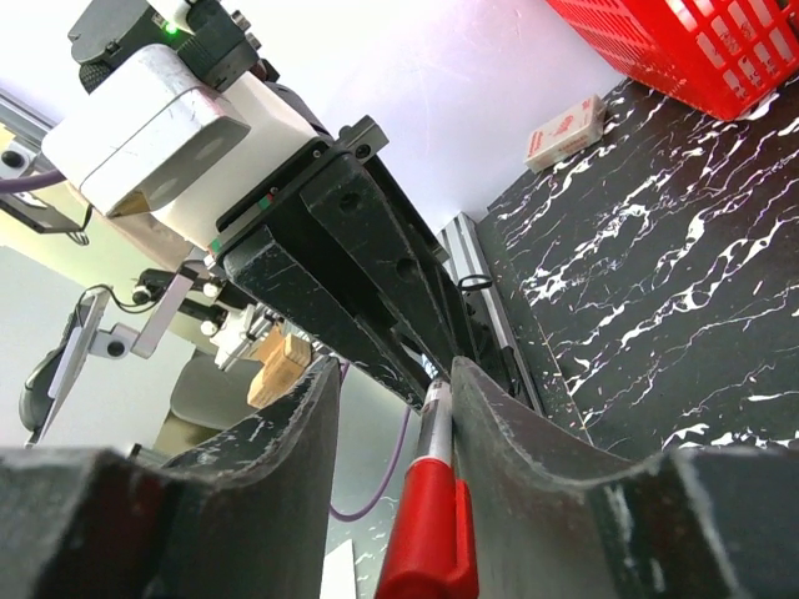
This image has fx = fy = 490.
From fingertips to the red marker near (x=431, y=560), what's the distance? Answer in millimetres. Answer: roughly 71 mm
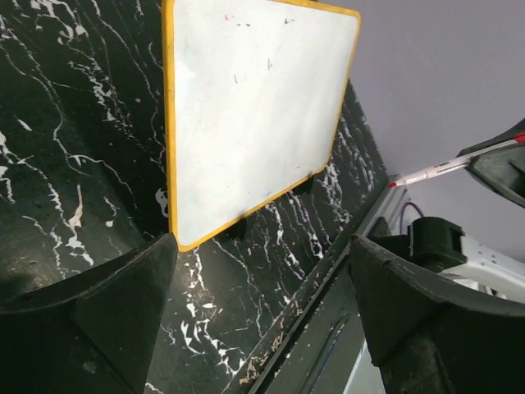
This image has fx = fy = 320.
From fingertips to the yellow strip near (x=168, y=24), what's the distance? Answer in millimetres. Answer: roughly 142 mm
